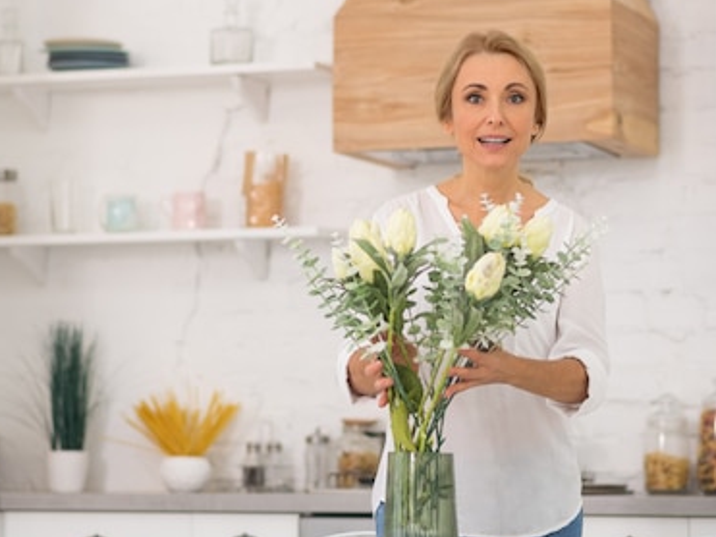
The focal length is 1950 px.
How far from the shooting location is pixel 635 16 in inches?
186

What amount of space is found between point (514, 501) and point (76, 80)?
2.79 m

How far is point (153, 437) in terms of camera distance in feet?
17.3

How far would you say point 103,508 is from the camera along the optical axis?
4.79 meters

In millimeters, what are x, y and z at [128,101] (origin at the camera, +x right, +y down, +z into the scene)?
(-647, -470, 5489)

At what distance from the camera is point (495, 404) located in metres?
2.87

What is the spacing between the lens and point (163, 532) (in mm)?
4752

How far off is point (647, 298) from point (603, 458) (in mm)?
419

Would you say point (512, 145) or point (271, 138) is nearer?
point (512, 145)

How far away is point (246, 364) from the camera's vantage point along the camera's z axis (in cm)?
531

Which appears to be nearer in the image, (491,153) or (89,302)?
(491,153)

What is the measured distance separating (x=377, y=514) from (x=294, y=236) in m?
2.35

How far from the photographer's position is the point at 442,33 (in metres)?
4.71

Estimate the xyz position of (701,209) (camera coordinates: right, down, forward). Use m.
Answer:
(0.86, -0.15, 4.87)

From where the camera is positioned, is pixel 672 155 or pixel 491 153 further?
pixel 672 155

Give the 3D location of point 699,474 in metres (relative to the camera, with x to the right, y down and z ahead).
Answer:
(0.82, 0.49, 4.67)

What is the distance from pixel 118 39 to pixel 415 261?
3.19 metres

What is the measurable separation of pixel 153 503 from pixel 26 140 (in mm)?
1338

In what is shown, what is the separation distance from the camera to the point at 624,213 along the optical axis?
4.93m

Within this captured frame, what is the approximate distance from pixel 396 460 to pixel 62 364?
9.84 ft

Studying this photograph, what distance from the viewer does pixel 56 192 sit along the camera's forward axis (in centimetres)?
537
